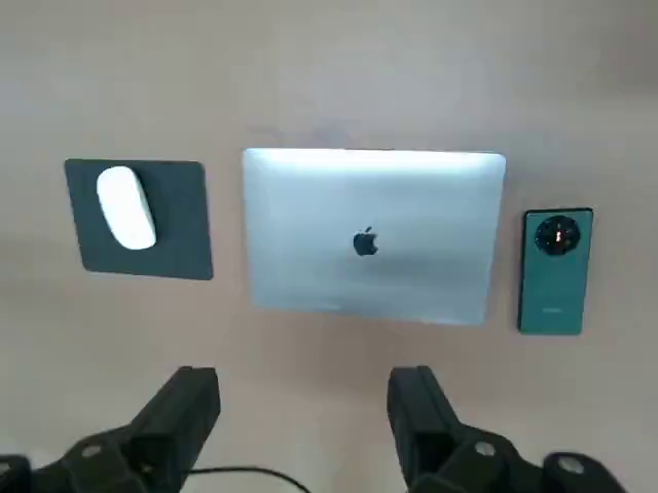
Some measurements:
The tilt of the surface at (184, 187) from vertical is 90°.
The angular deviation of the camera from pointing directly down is 19°.
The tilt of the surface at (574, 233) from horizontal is 4°.
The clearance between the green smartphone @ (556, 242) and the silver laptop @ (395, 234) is 2.8 cm.
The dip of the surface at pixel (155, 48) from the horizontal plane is 0°.
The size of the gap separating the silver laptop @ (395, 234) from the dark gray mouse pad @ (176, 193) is 5.6 cm.
